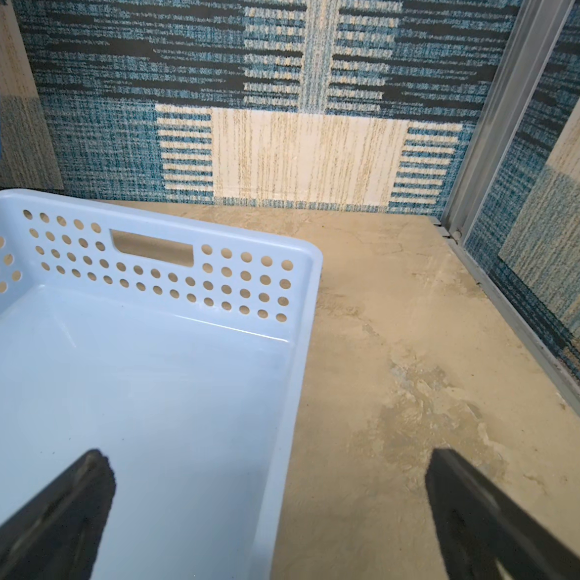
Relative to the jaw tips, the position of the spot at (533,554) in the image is lower.
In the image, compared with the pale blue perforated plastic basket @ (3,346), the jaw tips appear lower.
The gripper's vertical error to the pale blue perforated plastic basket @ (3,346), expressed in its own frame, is 6.5 centimetres down.
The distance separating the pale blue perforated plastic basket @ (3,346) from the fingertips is 25.3 centimetres.
